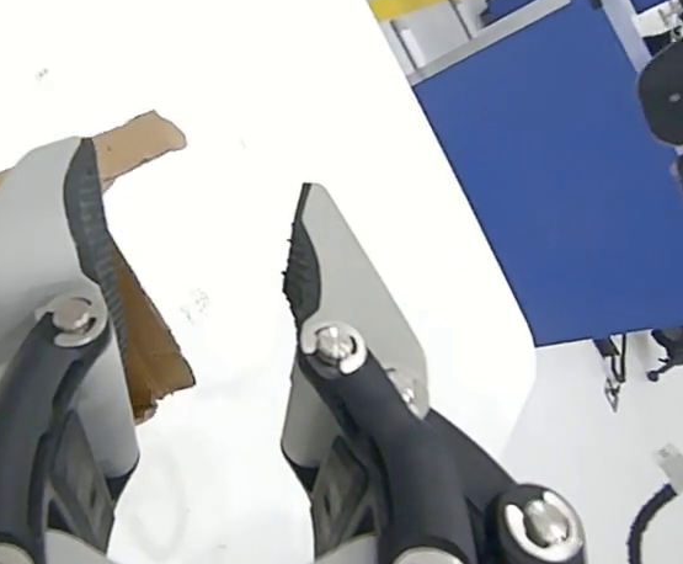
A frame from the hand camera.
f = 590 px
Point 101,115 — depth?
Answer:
About 33.0 cm
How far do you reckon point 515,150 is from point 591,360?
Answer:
About 196.4 cm
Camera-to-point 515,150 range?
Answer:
About 115.6 cm
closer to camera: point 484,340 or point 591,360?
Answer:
Point 484,340
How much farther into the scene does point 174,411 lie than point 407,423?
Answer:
About 24.7 cm
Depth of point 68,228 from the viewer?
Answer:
About 9.1 cm
